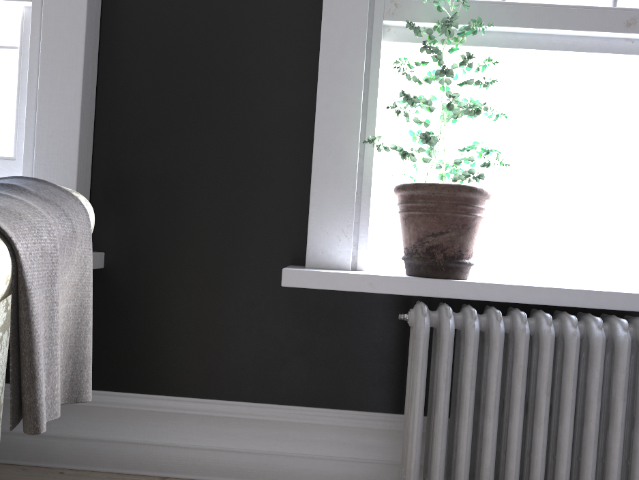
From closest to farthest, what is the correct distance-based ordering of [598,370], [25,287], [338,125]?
[25,287], [598,370], [338,125]

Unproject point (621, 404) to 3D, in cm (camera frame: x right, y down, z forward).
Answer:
(104, 57, 208)

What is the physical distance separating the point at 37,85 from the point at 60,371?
4.76 feet

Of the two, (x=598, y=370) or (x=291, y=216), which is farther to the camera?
(x=291, y=216)

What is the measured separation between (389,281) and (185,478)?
47.0 inches

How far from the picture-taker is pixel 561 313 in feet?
7.25

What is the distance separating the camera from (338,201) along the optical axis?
2.37 metres

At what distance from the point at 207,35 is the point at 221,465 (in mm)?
1782

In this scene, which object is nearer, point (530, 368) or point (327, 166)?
point (530, 368)

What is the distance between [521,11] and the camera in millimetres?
2374

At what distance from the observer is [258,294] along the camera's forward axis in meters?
2.52

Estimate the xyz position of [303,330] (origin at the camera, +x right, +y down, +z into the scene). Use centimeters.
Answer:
(-7, 38, 251)

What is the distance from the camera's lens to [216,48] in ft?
8.30

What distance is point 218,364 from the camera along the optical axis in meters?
2.52

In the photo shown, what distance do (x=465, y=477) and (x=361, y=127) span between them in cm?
136

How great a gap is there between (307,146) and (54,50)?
3.50 ft

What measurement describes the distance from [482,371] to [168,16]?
1898 millimetres

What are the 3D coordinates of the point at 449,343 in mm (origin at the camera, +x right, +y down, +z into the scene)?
(454, 359, 2102)

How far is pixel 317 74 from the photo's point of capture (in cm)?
251

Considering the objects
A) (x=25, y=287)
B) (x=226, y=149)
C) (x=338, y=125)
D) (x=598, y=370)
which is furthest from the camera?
(x=226, y=149)

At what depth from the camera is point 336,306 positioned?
2.51m

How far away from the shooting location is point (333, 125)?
2370 mm

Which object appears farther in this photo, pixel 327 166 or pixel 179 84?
pixel 179 84
